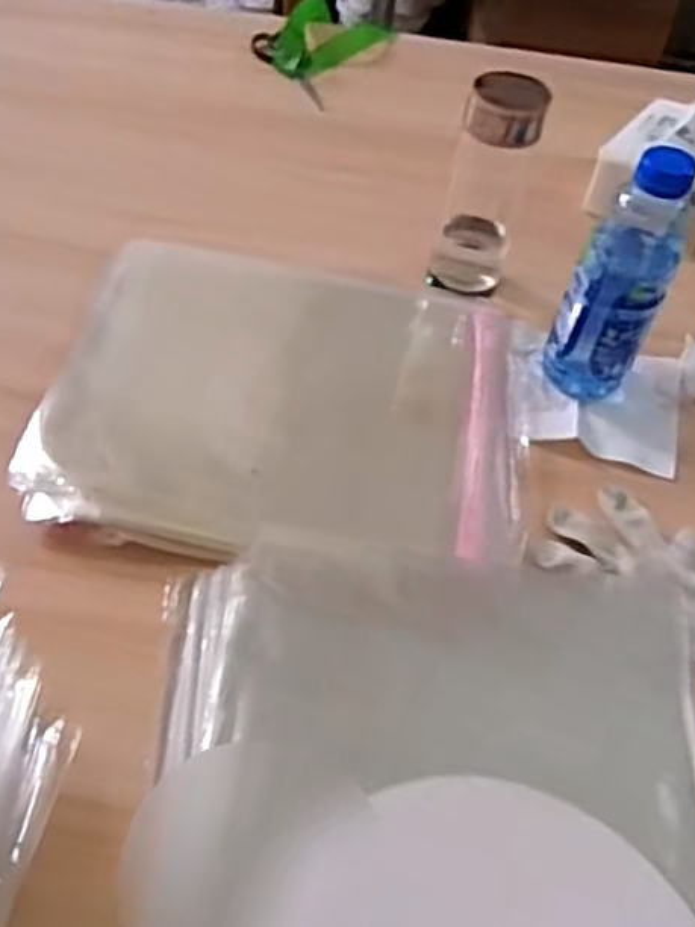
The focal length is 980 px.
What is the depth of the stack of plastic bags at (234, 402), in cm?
78.3
